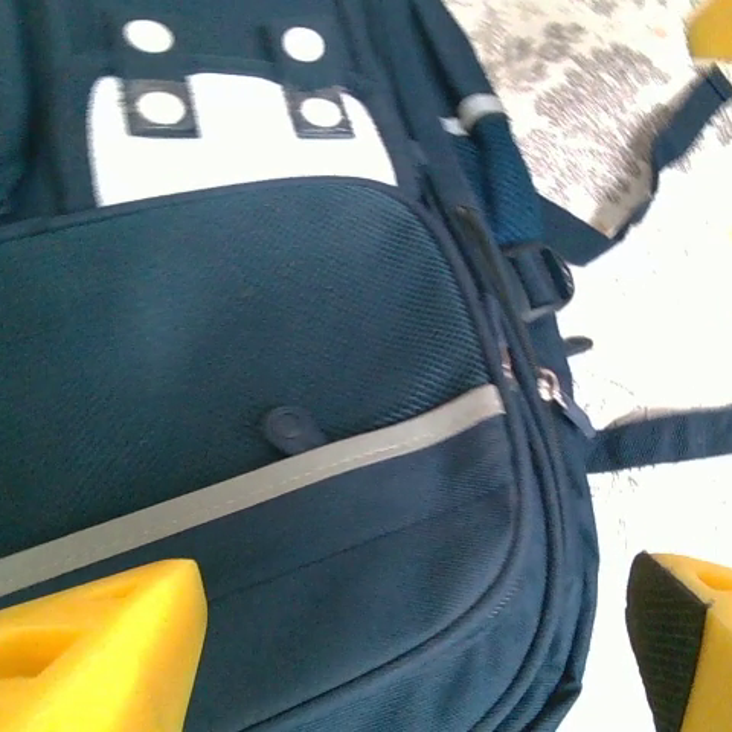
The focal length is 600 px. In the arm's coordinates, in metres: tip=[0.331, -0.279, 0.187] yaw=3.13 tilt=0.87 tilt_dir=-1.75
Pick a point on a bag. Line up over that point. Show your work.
Bag: at (220, 382)
Spot straight below the gripper: (371, 598)
Error right in the picture ~ -0.044 m
Error up in the picture ~ 0.058 m
Picture right, in the arm's axes = (cos(yaw), sin(yaw)) = (cos(3.13), sin(3.13)) = (-1.000, 0.012)
Picture up, in the arm's axes = (-sin(yaw), cos(yaw)) = (-0.012, -1.000)
Move = error right * picture right + error up * picture up = -0.044 * (-1.000, 0.012) + 0.058 * (-0.012, -1.000) = (0.043, -0.059) m
New position = tip + move = (0.331, -0.279) + (0.043, -0.059) = (0.374, -0.338) m
Length of the move = sqrt(0.043**2 + (-0.059)**2) = 0.073 m
Lined up before the move (within 0.02 m)? 0.073 >= 0.02, so no
